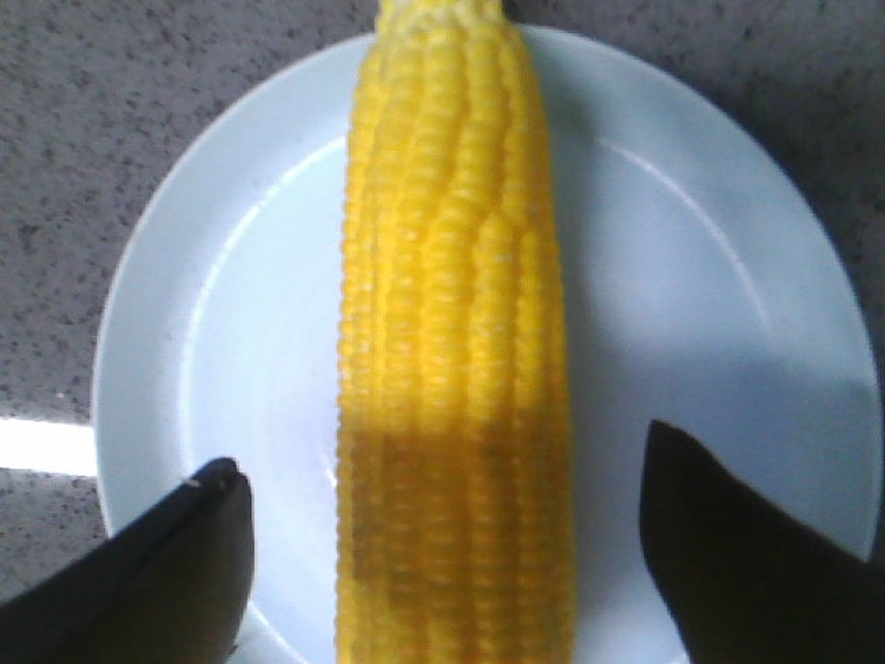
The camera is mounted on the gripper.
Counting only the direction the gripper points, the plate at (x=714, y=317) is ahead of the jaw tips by 4.3 cm.
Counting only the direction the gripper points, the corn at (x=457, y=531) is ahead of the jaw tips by 0.5 cm.
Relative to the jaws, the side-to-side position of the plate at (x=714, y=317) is 5.7 cm to the right.
